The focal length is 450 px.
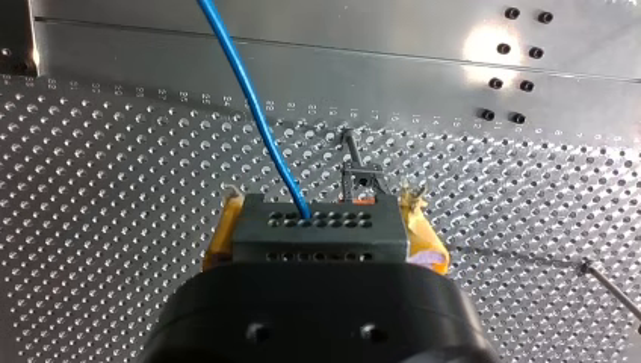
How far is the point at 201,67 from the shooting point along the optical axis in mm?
438

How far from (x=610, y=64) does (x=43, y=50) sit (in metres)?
0.54

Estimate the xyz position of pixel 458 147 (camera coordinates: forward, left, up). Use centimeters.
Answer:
(46.7, -14.0, 4.8)

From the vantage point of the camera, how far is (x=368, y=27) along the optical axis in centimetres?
42.7

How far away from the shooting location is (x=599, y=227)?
500 mm

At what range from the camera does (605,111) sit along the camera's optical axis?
454mm

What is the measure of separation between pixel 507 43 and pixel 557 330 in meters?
0.34

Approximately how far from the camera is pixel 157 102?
449 mm

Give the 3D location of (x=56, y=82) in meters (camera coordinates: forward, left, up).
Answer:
(0.442, 0.257, 0.108)

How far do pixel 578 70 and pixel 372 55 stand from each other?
0.20m

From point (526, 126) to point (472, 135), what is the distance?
5.4cm

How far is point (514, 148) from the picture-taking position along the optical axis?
46.8 centimetres

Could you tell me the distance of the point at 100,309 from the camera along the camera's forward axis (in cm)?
53.5

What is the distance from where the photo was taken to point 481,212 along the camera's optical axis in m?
0.49

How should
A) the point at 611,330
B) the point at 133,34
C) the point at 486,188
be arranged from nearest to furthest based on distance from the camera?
1. the point at 133,34
2. the point at 486,188
3. the point at 611,330

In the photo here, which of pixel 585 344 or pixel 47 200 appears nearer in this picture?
pixel 47 200

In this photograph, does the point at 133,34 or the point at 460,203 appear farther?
the point at 460,203

